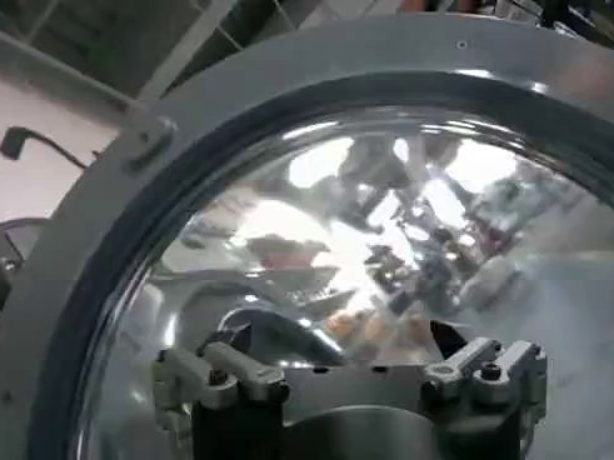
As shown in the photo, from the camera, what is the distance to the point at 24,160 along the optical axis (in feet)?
7.24

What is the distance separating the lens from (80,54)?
3720 millimetres

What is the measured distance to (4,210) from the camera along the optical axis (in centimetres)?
178.6

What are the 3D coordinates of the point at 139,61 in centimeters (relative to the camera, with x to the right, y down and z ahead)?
(-160.9, -161.8, 405.5)

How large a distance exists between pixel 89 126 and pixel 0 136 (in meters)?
1.04

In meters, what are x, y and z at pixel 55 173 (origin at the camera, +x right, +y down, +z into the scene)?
(-1.386, -0.313, 2.338)

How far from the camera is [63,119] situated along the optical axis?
117.17 inches

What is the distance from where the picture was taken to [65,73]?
359.3 cm

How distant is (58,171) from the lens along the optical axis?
93.42 inches

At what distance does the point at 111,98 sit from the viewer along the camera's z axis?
3.92 m

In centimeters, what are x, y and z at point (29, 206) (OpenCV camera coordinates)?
(-125.7, -10.4, 192.1)

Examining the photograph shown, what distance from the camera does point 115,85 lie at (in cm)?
396.6

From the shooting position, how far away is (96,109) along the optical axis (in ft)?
11.95
